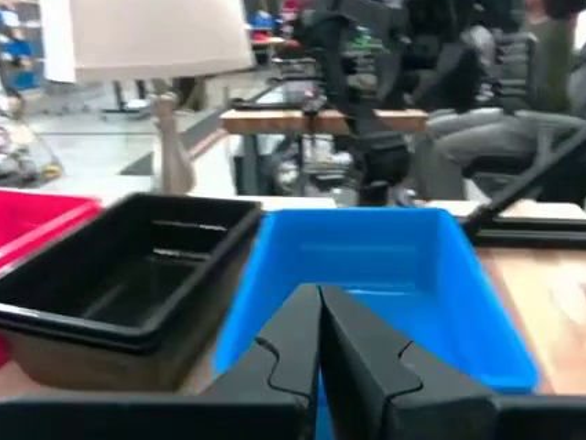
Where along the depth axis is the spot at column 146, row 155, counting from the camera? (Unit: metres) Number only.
4.305
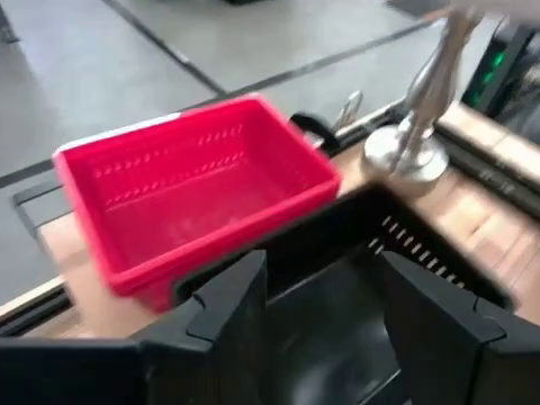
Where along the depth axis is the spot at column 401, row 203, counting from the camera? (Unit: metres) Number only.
0.239
